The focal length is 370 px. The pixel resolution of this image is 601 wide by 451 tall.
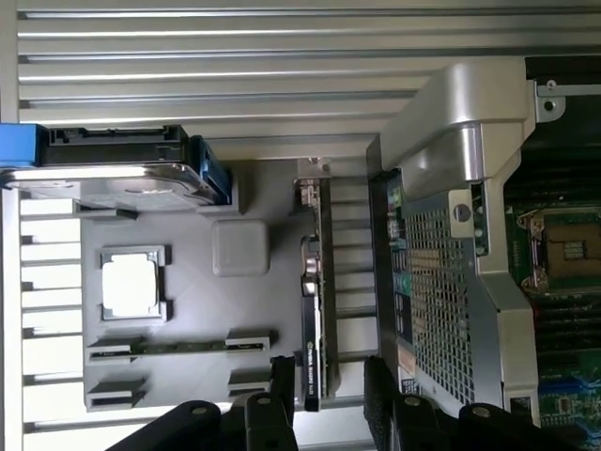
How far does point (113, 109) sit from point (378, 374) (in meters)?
0.33

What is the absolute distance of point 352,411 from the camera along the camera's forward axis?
12.75 inches

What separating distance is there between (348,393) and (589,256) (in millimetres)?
247

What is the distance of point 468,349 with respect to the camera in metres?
0.20

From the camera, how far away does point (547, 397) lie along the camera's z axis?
1.050ft

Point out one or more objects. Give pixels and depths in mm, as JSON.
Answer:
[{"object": "gpu", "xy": [314, 310], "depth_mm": 250}, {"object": "thin memory stick", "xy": [178, 346], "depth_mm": 312}]

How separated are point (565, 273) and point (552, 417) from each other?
4.96 inches

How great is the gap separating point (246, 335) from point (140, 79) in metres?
0.25

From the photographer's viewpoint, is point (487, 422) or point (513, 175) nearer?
point (487, 422)

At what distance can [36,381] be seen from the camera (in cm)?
32.1

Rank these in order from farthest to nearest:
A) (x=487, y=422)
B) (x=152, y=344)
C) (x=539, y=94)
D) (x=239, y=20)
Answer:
(x=239, y=20) > (x=152, y=344) > (x=539, y=94) > (x=487, y=422)

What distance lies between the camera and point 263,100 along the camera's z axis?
1.113ft

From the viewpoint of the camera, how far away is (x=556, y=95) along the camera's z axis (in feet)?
0.57

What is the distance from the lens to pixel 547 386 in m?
0.32

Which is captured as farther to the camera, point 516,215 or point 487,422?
point 516,215

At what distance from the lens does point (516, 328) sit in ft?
0.54

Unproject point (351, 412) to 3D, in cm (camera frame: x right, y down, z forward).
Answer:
(4.6, 16.0, 32.4)

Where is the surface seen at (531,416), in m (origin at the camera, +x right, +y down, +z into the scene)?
(0.105, 0.085, 0.166)
